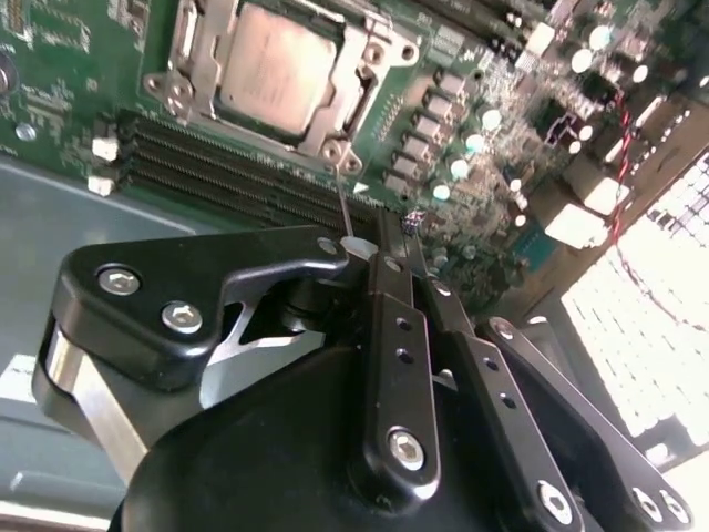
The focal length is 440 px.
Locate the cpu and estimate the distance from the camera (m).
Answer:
[283, 72], 0.177 m

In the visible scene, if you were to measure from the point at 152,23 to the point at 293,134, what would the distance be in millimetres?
69

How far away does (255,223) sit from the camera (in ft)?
0.76

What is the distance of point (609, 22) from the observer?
0.565 ft

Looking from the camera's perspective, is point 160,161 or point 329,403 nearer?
point 329,403

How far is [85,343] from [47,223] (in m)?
0.16

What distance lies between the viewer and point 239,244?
0.316 ft

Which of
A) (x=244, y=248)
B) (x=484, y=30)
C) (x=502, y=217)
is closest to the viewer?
(x=244, y=248)

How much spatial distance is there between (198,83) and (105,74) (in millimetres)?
42

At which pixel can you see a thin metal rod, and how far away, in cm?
[345,204], 22.0 cm

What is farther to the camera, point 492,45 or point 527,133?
point 527,133

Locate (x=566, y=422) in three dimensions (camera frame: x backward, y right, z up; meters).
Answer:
(-0.095, 0.047, -0.035)

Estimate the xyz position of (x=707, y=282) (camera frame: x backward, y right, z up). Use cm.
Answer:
(-15.6, 12.7, -0.7)

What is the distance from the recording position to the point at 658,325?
166 mm

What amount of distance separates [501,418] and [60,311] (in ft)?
0.25

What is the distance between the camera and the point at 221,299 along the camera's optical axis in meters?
0.08

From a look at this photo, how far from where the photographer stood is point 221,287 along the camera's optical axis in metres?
0.08

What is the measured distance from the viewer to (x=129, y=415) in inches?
2.51

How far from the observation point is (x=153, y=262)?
79mm
